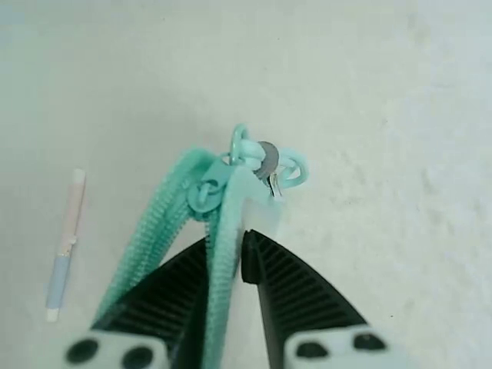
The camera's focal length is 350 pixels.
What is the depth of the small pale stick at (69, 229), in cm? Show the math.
Physical span ≈ 13.9 cm
Endpoints: (50, 322), (82, 170)
Span in the image = √((82 − 50)² + (322 − 170)²) = 155 px
Distance from the camera = focal length × physical span ÷ span in the image = 350 × 13.9 ÷ 155 = 31.4 cm
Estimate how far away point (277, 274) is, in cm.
11.1
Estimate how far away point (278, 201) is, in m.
0.281
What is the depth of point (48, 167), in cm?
32.1
